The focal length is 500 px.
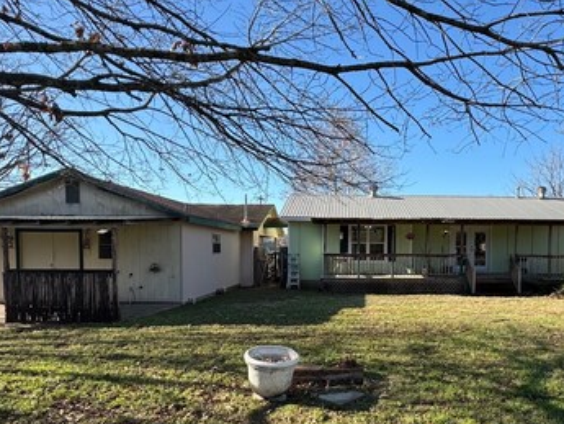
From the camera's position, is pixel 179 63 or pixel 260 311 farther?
pixel 260 311

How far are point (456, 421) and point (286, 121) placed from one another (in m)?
3.06

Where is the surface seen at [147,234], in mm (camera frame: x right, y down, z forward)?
(-3608, 716, 14480)

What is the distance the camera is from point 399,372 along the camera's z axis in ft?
19.5

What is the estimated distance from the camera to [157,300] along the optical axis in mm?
14305

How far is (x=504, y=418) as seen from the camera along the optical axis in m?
4.22

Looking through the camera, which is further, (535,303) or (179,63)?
(535,303)

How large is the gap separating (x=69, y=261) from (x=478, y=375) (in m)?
12.5

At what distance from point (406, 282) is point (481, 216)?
3685 millimetres

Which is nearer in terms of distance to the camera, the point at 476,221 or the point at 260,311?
the point at 260,311

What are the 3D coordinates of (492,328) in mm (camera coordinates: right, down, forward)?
(4126, 2266, 9009)

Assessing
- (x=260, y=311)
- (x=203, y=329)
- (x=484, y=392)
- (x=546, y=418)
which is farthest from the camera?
(x=260, y=311)

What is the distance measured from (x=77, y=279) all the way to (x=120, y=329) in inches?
79.2

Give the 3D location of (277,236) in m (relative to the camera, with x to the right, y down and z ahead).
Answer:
(-0.14, 1.69, 32.22)

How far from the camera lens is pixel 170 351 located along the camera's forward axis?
24.7 ft

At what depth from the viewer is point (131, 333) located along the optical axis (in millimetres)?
9171

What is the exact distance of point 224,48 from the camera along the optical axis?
13.1ft

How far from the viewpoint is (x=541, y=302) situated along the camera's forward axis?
13.4 m

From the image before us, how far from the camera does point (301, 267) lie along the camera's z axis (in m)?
18.5

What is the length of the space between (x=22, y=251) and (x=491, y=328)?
12.9 m

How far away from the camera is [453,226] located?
1858cm

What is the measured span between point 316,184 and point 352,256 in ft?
41.7

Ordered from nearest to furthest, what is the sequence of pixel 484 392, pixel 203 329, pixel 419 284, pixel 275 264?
pixel 484 392 → pixel 203 329 → pixel 419 284 → pixel 275 264
